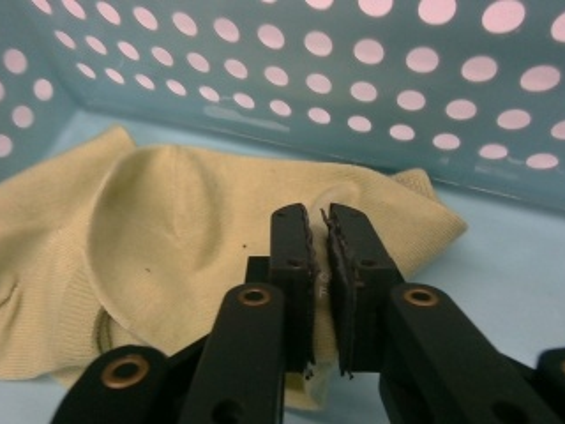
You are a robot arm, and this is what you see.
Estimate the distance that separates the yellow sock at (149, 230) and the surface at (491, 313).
116 mm
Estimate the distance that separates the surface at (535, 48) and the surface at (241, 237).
99 mm
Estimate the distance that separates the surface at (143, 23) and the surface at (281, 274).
104 mm
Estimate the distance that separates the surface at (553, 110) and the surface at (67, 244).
158 mm
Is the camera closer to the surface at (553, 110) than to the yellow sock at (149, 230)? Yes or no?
yes
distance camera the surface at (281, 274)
77 mm
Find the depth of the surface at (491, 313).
124 mm
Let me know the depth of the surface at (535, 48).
92 mm
